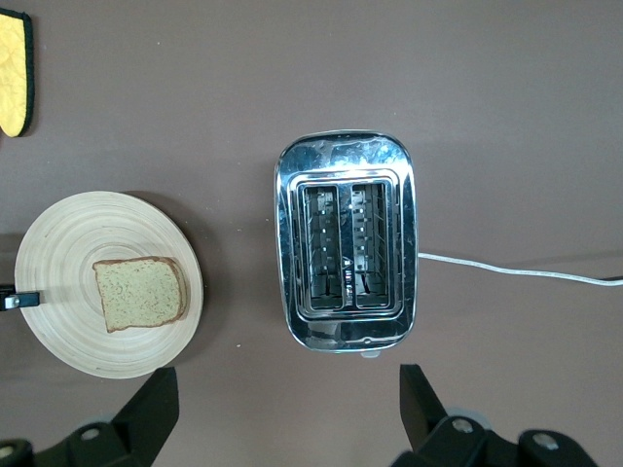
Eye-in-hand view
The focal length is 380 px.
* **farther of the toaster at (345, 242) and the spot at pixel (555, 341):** spot at pixel (555, 341)
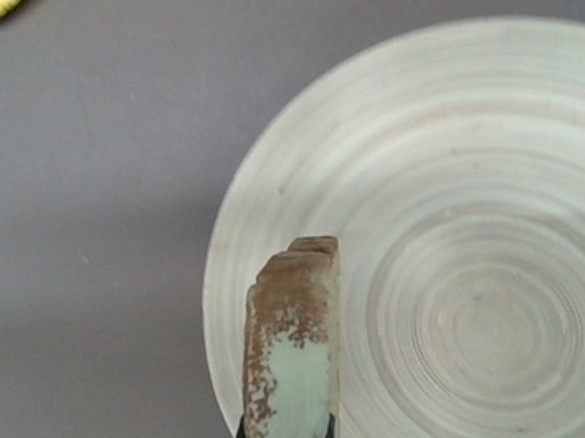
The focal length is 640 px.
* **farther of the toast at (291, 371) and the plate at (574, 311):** plate
